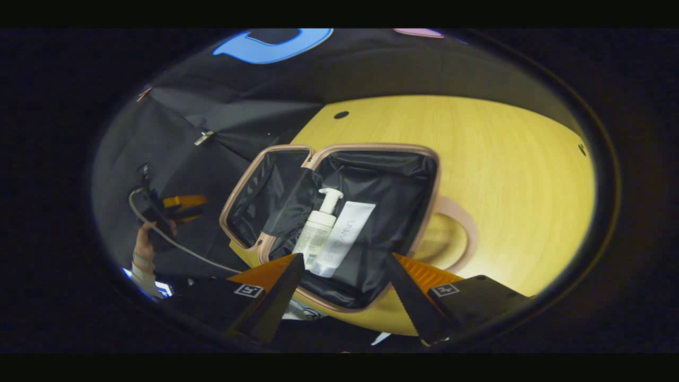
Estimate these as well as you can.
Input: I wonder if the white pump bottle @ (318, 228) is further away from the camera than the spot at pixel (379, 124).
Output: No
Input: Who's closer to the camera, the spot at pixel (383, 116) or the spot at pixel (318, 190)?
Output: The spot at pixel (318, 190)
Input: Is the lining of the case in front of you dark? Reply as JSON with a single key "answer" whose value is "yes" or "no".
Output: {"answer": "yes"}
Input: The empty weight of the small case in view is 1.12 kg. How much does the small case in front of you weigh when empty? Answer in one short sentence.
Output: The small case weighs 1.12 kg when empty.
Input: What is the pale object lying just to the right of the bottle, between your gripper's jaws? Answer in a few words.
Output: A white squeeze tube
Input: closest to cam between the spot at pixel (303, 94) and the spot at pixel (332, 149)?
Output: The spot at pixel (332, 149)
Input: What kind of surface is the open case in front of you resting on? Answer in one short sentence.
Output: It is resting on a light wood-coloured table.
